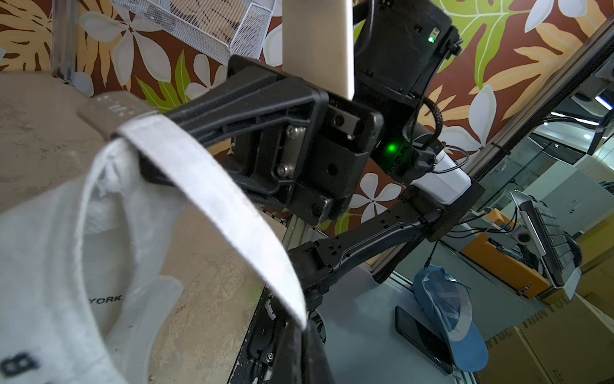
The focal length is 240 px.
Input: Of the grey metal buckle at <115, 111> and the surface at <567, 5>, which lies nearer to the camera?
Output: the grey metal buckle at <115, 111>
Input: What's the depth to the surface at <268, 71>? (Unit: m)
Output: roughly 0.135 metres
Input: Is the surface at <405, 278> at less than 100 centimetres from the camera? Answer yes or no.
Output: yes
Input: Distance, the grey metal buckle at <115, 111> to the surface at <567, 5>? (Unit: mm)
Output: roughly 704 millimetres
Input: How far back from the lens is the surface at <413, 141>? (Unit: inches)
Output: roughly 9.8 inches
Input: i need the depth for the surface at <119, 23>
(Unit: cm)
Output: roughly 61.0 centimetres
